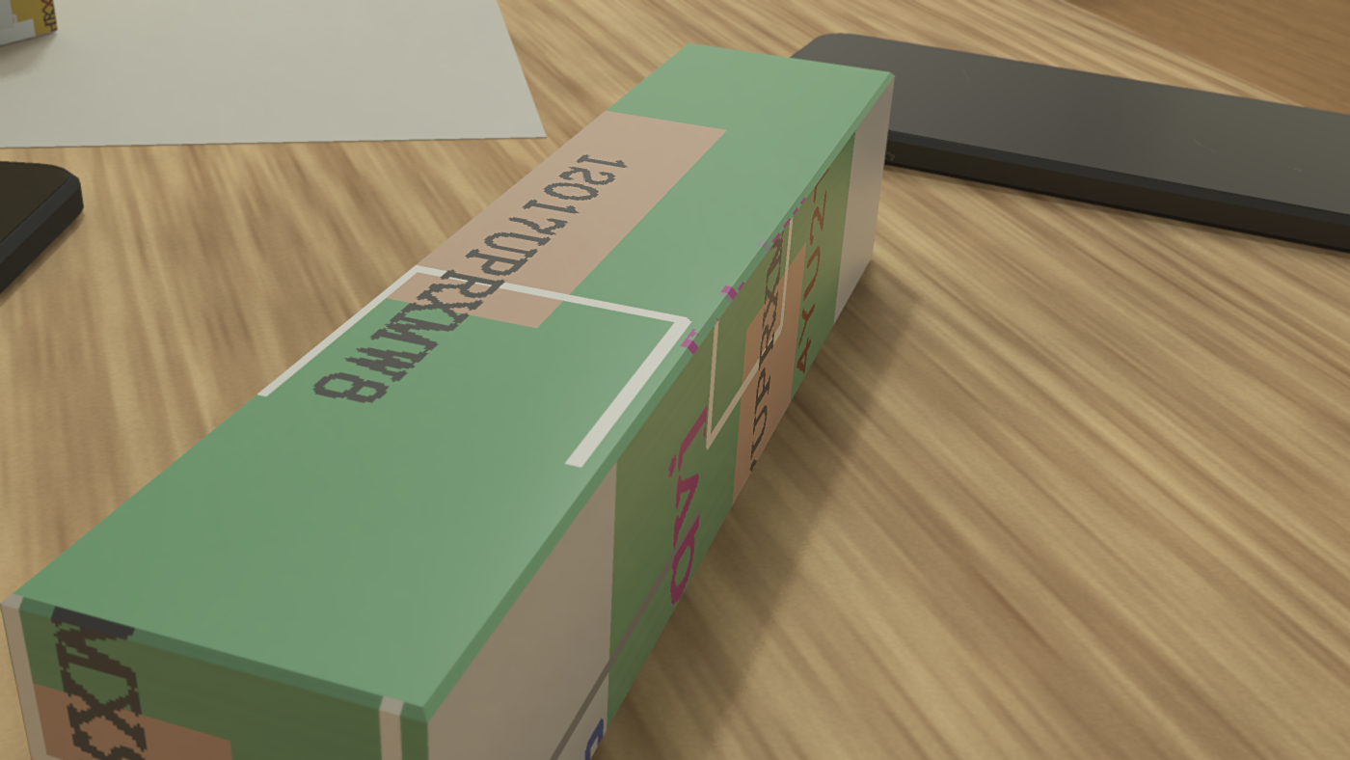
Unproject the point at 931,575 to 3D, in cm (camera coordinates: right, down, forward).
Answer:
(3.5, 2.7, 20.7)

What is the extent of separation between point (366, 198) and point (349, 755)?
205 mm

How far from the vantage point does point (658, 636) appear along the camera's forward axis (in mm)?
190

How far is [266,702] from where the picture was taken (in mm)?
126

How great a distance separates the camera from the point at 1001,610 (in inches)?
7.91

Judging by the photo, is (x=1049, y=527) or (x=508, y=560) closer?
(x=508, y=560)

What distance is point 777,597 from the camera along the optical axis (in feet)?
0.659

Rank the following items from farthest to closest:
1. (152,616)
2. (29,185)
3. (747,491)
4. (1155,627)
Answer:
1. (29,185)
2. (747,491)
3. (1155,627)
4. (152,616)

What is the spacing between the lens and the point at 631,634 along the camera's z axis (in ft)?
0.582

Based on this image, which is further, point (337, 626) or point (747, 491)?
point (747, 491)

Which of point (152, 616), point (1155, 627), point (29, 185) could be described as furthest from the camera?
point (29, 185)

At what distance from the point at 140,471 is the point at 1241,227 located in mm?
227

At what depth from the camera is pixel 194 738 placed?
0.131 m

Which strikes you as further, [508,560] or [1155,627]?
[1155,627]

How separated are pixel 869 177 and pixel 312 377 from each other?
13.8 cm

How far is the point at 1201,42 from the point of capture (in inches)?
111.29

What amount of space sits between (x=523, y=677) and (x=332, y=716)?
0.89 inches

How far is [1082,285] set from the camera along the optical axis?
295 mm

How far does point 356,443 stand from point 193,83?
247 mm

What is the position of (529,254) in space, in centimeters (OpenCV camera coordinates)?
(-1.9, -1.7, 20.1)

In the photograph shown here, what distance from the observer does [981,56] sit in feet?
1.318

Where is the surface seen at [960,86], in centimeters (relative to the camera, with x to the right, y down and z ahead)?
(7.1, -7.3, 37.7)

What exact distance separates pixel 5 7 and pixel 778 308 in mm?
264
